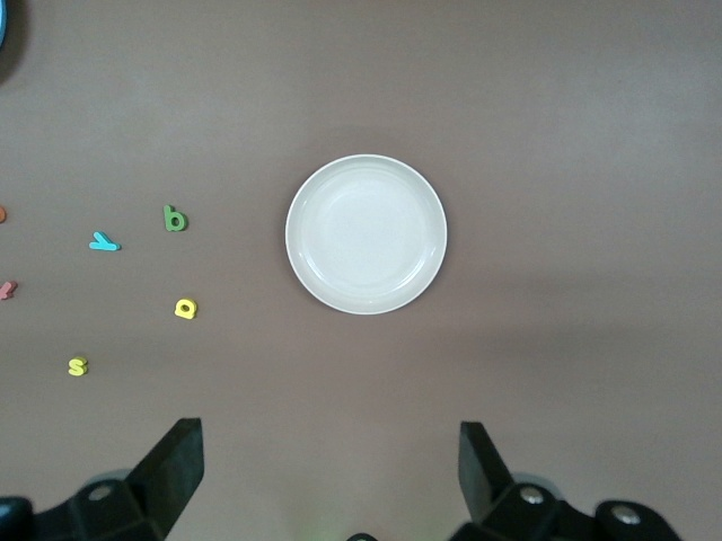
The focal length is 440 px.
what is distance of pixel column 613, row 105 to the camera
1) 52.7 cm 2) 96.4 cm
1
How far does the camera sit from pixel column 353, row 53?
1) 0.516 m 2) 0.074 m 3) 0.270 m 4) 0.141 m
1
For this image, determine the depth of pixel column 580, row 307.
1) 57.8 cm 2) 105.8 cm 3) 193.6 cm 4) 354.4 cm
1
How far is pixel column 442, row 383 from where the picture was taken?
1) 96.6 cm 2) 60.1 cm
2
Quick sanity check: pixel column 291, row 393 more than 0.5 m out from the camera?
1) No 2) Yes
2
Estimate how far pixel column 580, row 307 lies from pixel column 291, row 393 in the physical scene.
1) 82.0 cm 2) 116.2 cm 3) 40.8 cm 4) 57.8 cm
3
